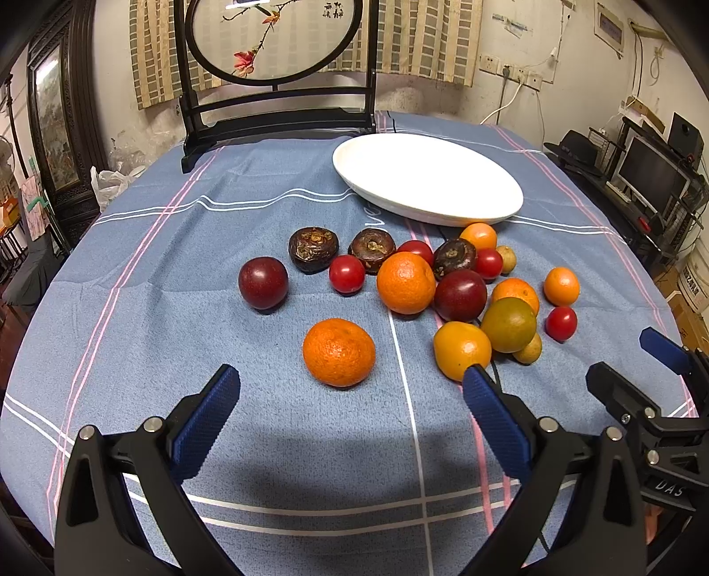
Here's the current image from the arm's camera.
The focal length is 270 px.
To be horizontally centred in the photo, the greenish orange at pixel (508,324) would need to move left.
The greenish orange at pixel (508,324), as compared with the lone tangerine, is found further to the right in the image.
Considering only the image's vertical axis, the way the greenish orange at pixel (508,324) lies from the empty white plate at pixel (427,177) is down.
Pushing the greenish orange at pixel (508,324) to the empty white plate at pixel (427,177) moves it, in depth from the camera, farther
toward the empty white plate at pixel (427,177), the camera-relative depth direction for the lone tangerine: farther
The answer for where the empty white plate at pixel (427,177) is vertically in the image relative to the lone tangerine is up.
